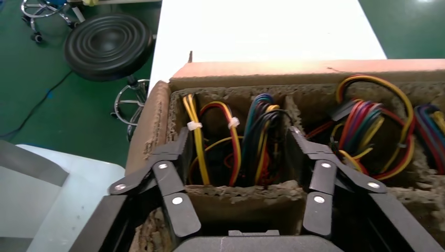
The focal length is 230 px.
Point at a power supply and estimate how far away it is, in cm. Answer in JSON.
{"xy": [259, 142], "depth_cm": 16.4}
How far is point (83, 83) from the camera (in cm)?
142.3
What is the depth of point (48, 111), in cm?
134.0
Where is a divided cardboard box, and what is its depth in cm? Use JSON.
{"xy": [246, 202], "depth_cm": 15.9}
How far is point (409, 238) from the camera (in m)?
0.069
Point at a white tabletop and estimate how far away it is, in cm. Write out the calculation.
Pixel: (262, 27)
Endpoints: (155, 45), (365, 16)
Apparent span = √((365 - 155)² + (45 - 16)²) = 212 px
Actual span ≈ 61.7 cm
Distance = focal length × actual span / apparent span = 230 × 61.7 / 212 = 66.9 cm
